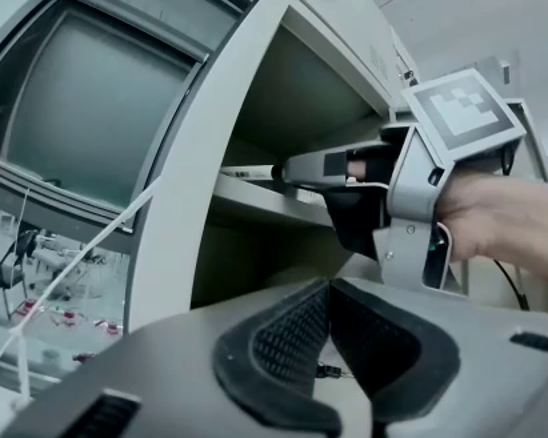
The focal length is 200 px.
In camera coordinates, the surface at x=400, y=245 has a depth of 112 mm.
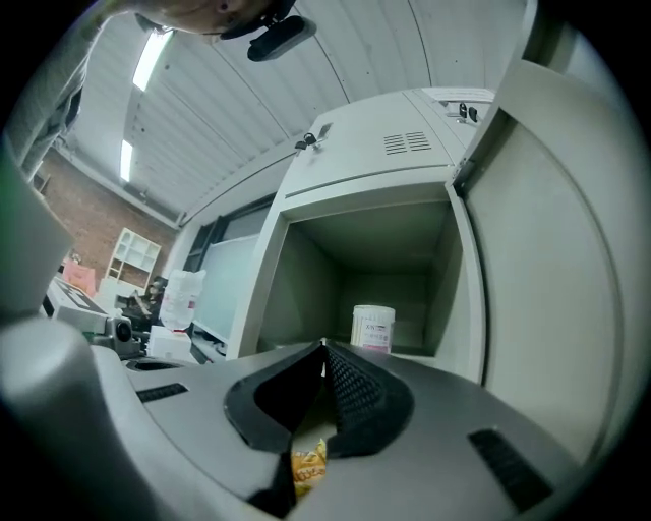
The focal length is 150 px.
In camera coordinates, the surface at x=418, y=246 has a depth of 316 mm.
